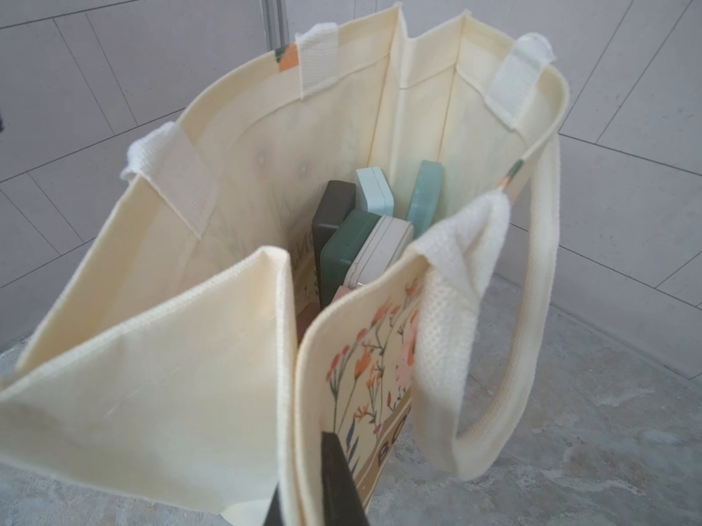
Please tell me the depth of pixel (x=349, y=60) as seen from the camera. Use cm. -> 24 cm
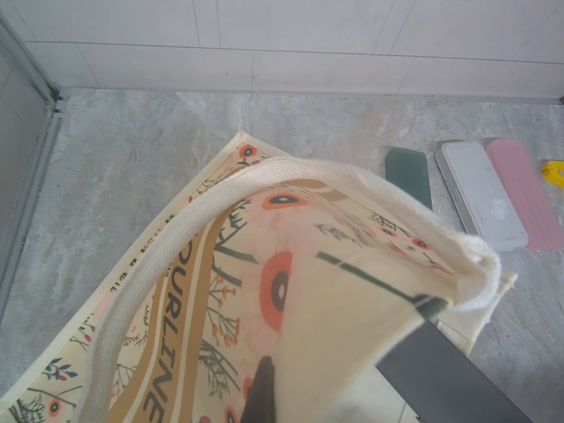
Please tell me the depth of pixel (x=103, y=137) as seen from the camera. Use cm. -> 46 cm
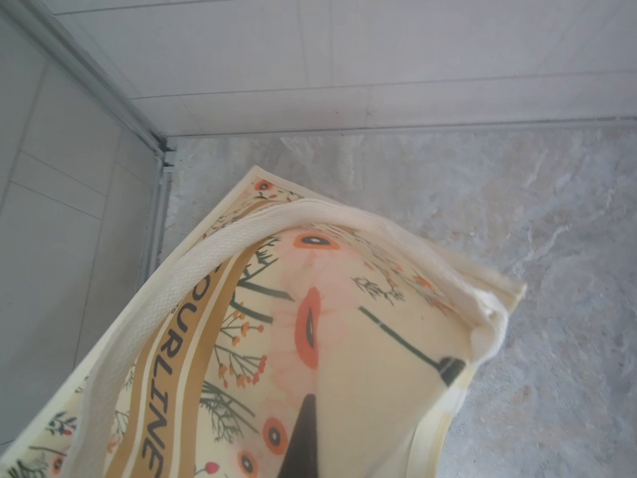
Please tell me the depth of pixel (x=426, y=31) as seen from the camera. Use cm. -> 33 cm
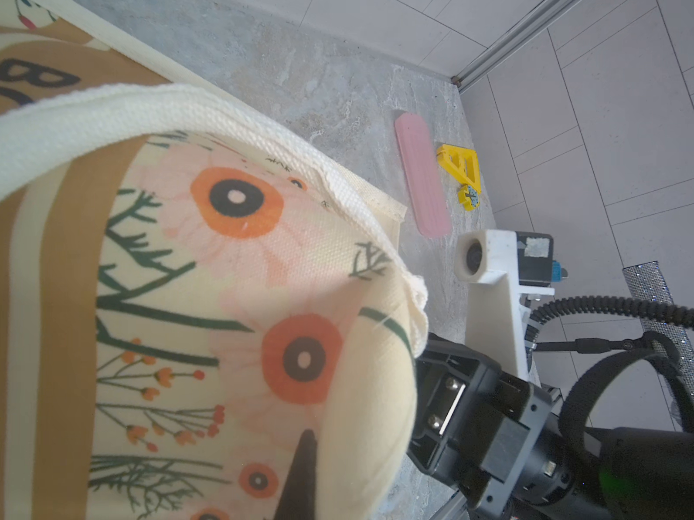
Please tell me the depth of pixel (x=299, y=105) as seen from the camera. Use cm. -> 42 cm
